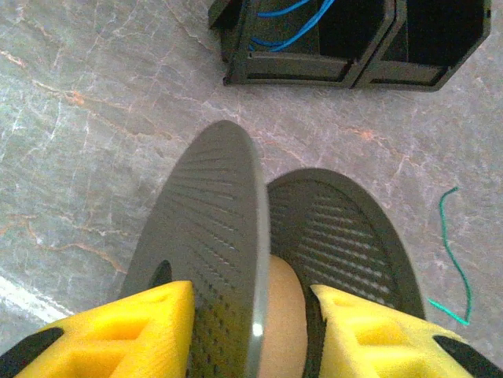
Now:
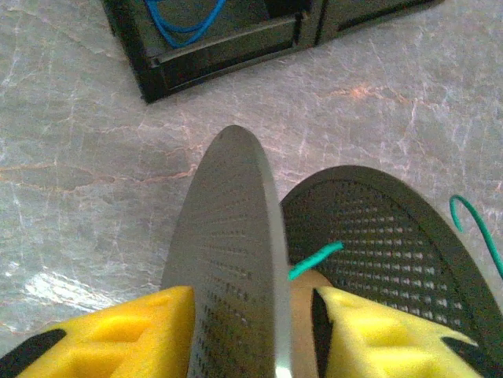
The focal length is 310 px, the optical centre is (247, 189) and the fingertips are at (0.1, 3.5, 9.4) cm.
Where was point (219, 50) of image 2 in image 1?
[289, 65]
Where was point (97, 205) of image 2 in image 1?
[150, 155]
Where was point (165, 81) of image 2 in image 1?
[245, 72]
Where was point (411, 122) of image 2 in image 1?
[397, 172]
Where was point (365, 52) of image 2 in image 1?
[377, 108]
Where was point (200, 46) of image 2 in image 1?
[280, 56]
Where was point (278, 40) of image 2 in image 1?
[329, 74]
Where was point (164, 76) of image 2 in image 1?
[247, 68]
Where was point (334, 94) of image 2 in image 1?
[349, 131]
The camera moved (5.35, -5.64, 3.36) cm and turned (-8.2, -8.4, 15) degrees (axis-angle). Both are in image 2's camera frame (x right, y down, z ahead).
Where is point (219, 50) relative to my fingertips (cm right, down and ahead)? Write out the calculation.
Same point in image 1: (289, 65)
Lens distortion: small
With the camera's turn undone = (289, 65) rotated by (8.2, 8.4, -15) degrees = (297, -7)
Shift in x = 297 - 219 = 78 px
Pixels from centre = 297 - 247 = 50 px
Depth = (focal length × move right - pixels from centre × move ahead) / shift = (310 × 5.35 - 50 × 3.36) / 78 = (1658.5 - 168) / 78 = 1490.5 / 78 = 19.1 cm
Right of the camera = (x - centre x) × depth / focal length = (219 - 247) × 19.1 / 310 = -1.7 cm
Down from the camera = (y - centre y) × depth / focal length = (50 - 189) × 19.1 / 310 = -8.6 cm
Offset = (right, down, depth) - fingertips = (-1.7, -8.6, 19.1) - (0.1, 3.5, 9.4) = (-1.8, -12.1, 9.7) cm
Would closing now pinch that exact spot? no
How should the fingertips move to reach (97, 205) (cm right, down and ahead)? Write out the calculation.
Same point in image 1: (150, 155)
Lens distortion: small
With the camera's turn undone = (150, 155) rotated by (8.2, 8.4, -15) degrees = (185, 132)
Shift in x = 185 - 97 = 88 px
Pixels from centre = 185 - 247 = -62 px
Depth = (focal length × move right - pixels from centre × move ahead) / shift = (310 × 5.35 - (-62) × 3.36) / 88 = (1658.5 - (-208.32)) / 88 = 1866.82 / 88 = 21.2 cm
Right of the camera = (x - centre x) × depth / focal length = (97 - 247) × 21.2 / 310 = -10.3 cm
Down from the camera = (y - centre y) × depth / focal length = (205 - 189) × 21.2 / 310 = 1.1 cm
Offset = (right, down, depth) - fingertips = (-10.3, 1.1, 21.2) - (0.1, 3.5, 9.4) = (-10.4, -2.4, 11.8) cm
Would closing now pinch that exact spot? no
